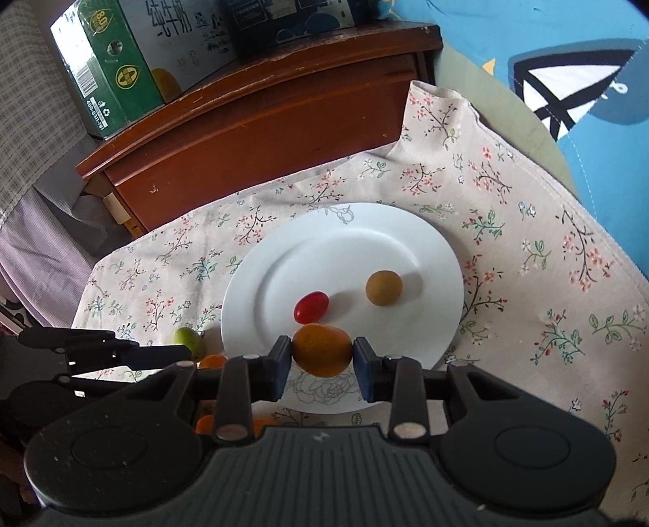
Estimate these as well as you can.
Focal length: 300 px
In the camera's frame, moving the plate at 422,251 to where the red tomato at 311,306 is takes 3.7 inches left, 1.7 inches down and 0.5 inches back.
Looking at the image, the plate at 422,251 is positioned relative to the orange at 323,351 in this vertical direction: up.
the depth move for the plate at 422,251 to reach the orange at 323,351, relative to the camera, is closer
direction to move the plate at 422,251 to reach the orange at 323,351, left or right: left
